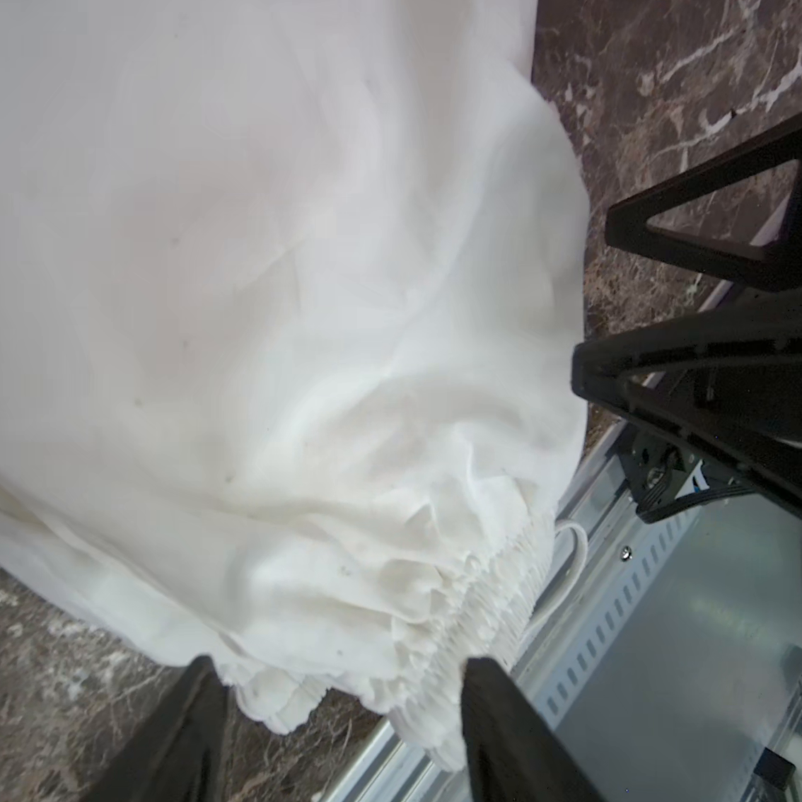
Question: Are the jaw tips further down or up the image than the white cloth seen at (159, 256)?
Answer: Down

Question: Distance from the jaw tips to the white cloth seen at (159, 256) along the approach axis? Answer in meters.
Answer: 0.076 m

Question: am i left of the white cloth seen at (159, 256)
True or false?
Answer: False

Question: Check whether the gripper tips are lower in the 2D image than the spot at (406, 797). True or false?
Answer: False

